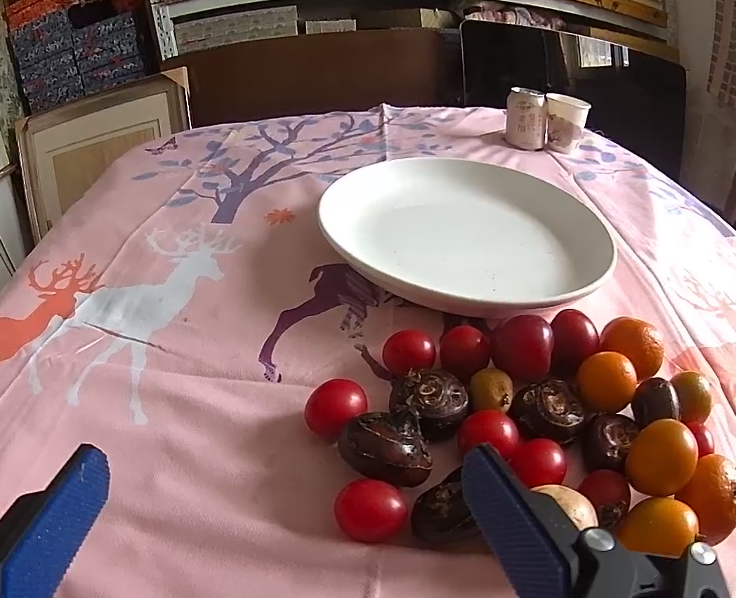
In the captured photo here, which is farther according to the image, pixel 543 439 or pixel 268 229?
pixel 268 229

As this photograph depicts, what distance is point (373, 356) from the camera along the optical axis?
0.268 meters

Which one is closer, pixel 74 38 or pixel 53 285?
pixel 53 285

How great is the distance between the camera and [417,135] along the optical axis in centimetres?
64.5

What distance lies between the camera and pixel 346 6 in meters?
1.229

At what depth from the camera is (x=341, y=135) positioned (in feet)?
2.146

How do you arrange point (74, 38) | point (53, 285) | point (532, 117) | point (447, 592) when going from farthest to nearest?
point (74, 38) → point (532, 117) → point (53, 285) → point (447, 592)

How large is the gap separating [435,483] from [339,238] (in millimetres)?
202

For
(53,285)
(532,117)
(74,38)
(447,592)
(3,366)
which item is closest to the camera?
(447,592)

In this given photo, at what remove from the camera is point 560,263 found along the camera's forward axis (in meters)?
0.346

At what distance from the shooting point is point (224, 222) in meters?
0.415

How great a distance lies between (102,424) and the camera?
20.9cm

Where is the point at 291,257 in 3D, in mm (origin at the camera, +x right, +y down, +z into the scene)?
(-64, -35, 357)

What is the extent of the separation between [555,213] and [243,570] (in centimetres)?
39.5

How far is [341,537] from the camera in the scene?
168 millimetres

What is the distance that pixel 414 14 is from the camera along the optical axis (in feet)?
3.951

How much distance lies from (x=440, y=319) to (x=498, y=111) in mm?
656

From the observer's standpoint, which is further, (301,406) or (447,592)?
(301,406)

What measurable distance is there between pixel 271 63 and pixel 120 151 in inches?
22.01

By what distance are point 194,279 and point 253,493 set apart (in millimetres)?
204

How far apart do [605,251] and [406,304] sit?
0.178 metres

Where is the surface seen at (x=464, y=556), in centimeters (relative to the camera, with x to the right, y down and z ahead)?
(4.6, 10.8, 15.8)

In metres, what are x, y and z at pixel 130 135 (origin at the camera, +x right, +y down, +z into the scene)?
(-0.725, -0.539, 1.154)
